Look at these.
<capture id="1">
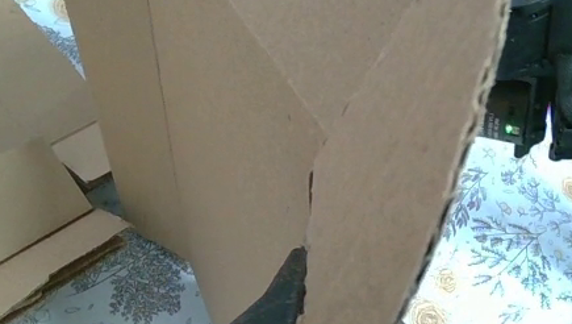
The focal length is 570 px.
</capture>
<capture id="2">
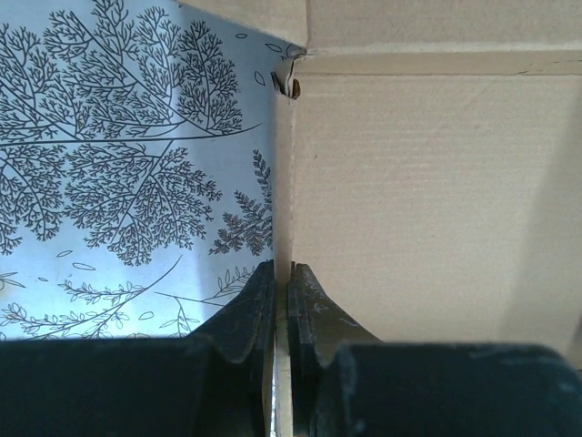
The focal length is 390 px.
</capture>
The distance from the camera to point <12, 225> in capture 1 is 14.0 inches.
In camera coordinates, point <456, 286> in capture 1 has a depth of 18.6 inches.
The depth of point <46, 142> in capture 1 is 15.8 inches.
